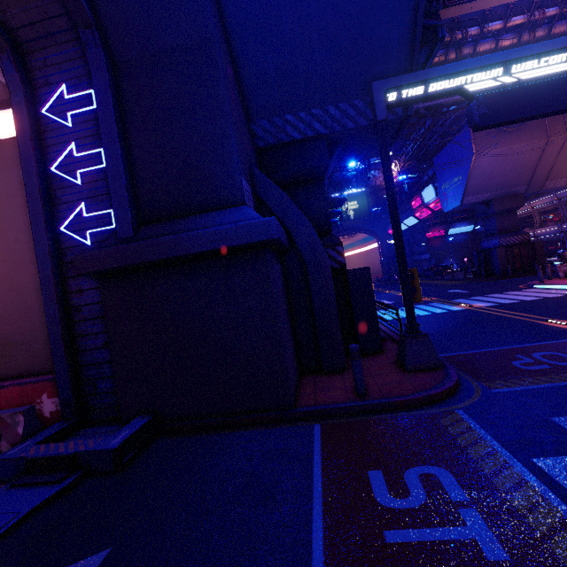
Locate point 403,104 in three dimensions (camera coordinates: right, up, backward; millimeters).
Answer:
(3072, 4568, -7254)

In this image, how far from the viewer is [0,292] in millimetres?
7582

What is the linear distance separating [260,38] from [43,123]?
19.1 ft

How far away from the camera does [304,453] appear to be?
4629mm

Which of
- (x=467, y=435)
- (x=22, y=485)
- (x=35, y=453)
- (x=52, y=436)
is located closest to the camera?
(x=467, y=435)

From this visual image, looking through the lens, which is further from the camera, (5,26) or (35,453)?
(5,26)

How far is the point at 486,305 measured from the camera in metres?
14.7

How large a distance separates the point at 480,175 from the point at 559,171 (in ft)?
23.0

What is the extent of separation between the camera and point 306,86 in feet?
27.2

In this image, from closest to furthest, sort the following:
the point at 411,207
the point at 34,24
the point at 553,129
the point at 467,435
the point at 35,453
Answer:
1. the point at 467,435
2. the point at 35,453
3. the point at 34,24
4. the point at 553,129
5. the point at 411,207

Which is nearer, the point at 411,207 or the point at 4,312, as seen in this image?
the point at 4,312

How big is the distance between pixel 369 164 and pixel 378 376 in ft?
65.9

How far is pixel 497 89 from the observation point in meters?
6.84

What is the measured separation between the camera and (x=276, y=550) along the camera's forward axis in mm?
3012

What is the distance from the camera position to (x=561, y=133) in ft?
76.1

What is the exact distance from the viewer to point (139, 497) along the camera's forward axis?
13.8ft

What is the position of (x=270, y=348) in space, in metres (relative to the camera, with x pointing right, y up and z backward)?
(-0.27, -1.36, -5.91)

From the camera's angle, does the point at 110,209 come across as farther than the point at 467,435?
Yes

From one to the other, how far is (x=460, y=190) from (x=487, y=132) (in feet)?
16.1

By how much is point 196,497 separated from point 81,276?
5554 millimetres

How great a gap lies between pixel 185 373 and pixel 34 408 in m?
3.48

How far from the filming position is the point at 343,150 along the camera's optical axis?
10.7 metres

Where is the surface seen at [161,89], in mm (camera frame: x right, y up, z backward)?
(-2808, 4483, -6535)
